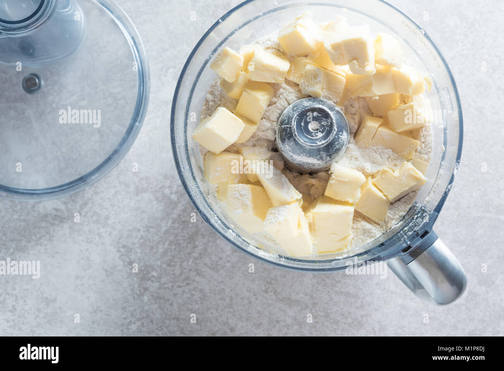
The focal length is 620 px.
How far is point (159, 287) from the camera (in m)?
0.455
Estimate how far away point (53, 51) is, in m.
0.418
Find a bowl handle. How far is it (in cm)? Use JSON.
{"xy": [431, 271], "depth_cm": 37.1}
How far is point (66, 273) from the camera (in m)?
0.457
